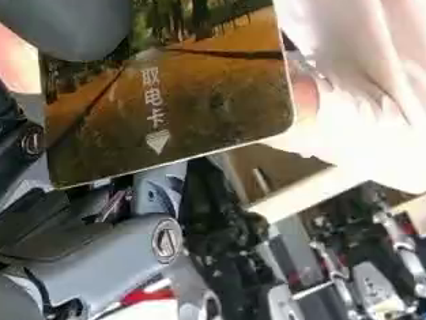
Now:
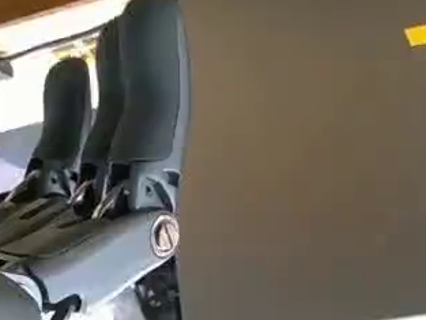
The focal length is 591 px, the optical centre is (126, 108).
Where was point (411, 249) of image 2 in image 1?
out of view
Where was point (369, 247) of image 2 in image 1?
out of view
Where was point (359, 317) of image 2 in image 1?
out of view
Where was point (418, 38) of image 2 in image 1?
out of view
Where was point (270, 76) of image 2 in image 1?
out of view
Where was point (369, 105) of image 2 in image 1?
out of view
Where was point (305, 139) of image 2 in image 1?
out of view
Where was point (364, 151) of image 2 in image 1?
out of view
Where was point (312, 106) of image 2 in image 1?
out of view
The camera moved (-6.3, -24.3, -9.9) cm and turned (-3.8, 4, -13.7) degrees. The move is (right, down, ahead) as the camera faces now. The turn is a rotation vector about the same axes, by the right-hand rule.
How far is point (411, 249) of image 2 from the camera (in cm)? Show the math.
In image 1: out of view, so can't triangulate
Depth by eye: about 26.7 cm
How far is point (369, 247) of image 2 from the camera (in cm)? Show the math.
In image 1: out of view, so can't triangulate
Depth by eye: about 27.4 cm
